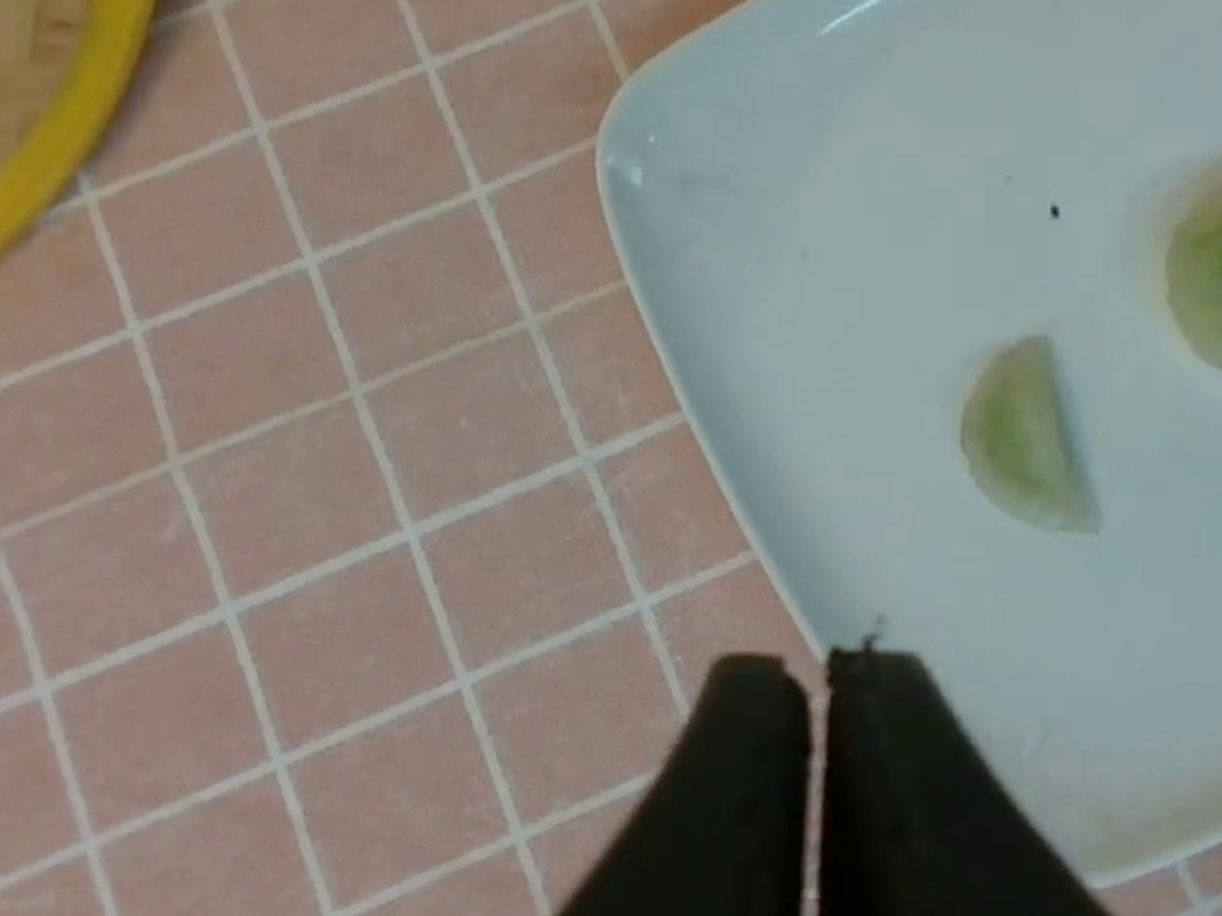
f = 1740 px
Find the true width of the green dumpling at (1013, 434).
About 25 mm.
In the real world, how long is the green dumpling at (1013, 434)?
Somewhere around 44 mm.
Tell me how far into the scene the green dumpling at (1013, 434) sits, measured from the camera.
It's roughly 435 mm from the lens.
